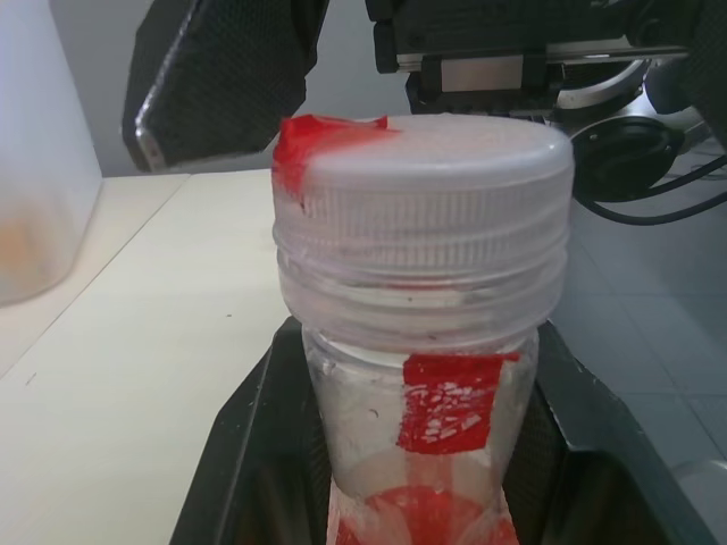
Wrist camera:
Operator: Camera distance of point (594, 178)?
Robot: ~27.5 centimetres
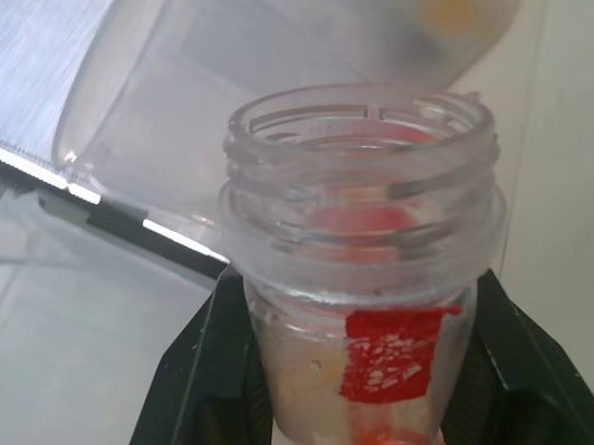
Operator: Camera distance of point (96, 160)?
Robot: ~29.3 centimetres
